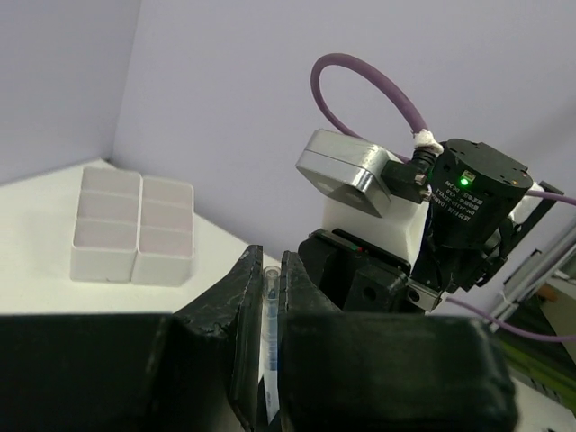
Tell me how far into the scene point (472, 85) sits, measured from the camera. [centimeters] about 63.0 centimeters
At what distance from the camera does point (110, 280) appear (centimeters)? about 58.9 centimeters
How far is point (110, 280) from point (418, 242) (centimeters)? about 55.1 centimeters
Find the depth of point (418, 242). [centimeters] about 18.8 centimeters
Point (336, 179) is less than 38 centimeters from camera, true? yes
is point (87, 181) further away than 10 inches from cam yes
